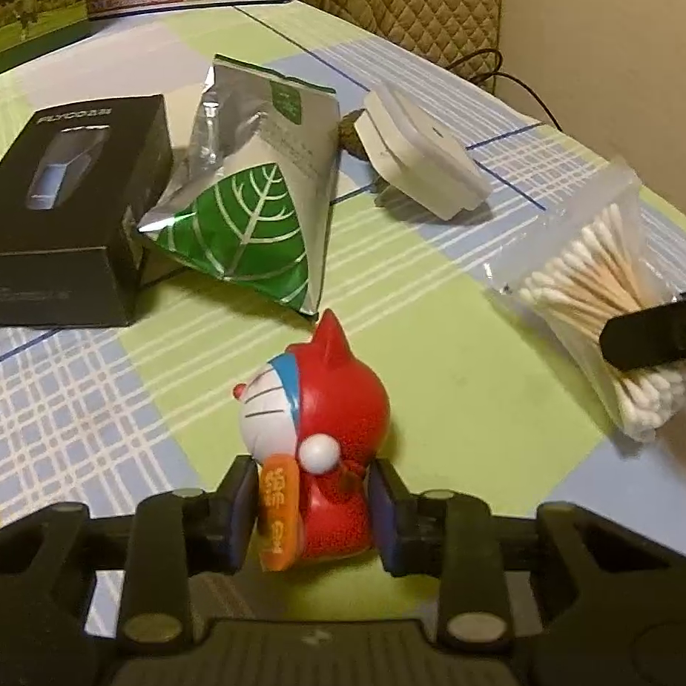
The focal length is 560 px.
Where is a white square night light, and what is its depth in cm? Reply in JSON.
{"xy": [420, 155], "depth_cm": 23.0}
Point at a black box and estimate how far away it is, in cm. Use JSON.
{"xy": [64, 214], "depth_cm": 20.5}
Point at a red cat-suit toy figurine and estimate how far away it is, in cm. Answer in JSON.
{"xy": [317, 429], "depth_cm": 14.1}
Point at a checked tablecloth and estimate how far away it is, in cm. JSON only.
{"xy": [35, 400], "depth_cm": 20.1}
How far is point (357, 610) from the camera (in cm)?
15.5
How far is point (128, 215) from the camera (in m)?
0.215
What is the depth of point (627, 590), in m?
0.062
